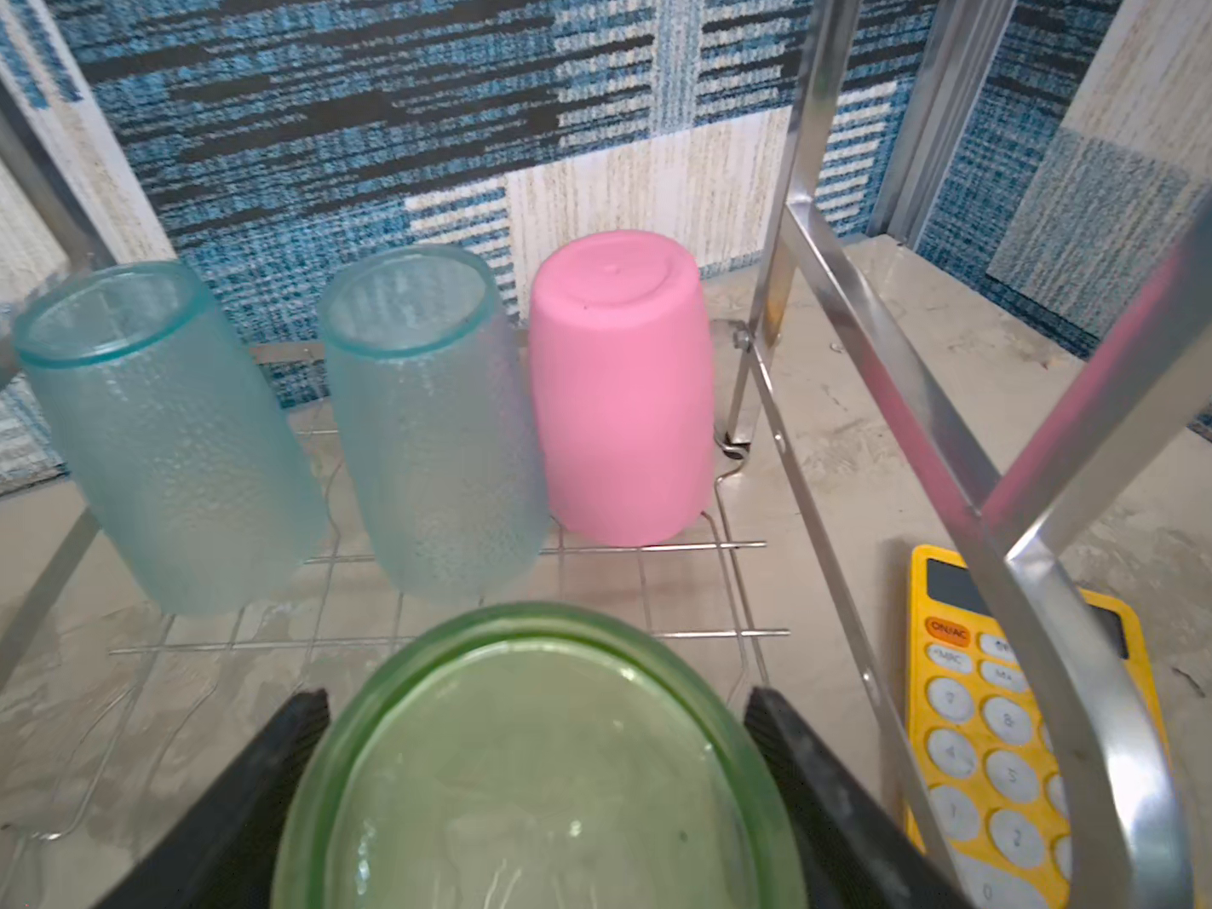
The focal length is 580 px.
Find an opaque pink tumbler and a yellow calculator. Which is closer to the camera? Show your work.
Opaque pink tumbler: at (617, 399), depth ≈ 19.6 cm
Yellow calculator: at (997, 745), depth ≈ 22.3 cm
Comparison: 19.6 < 22.3
Answer: opaque pink tumbler
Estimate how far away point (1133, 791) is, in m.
0.10
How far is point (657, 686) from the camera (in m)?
0.08
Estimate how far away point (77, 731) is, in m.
0.27
